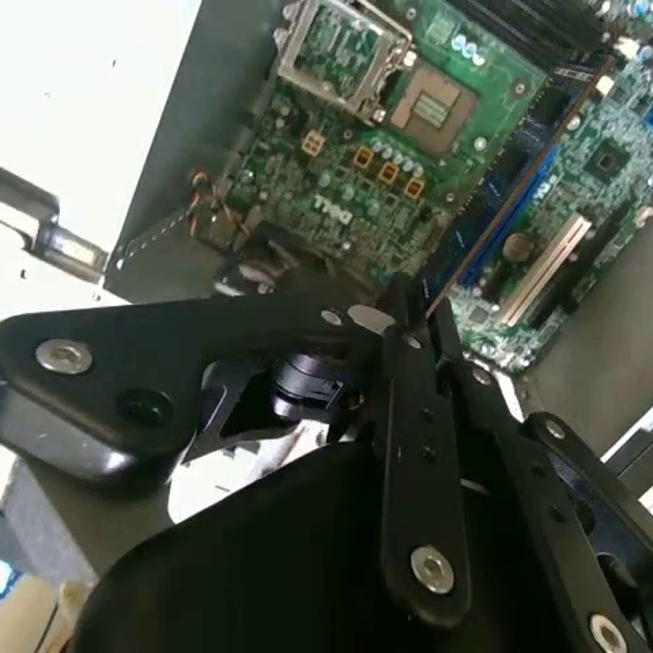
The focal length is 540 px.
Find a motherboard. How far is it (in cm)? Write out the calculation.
Position in the image: (480, 148)
Edges: (284, 24), (650, 219)
Size in the image = √((650 − 284)² + (219 − 24)²) = 415 px
Actual size ≈ 25.2 cm
Distance from the camera = focal length × actual size / size in the image = 540 × 25.2 / 415 = 32.8 cm
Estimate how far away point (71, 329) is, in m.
0.08
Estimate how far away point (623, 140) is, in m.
0.33
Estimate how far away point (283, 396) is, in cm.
11.2
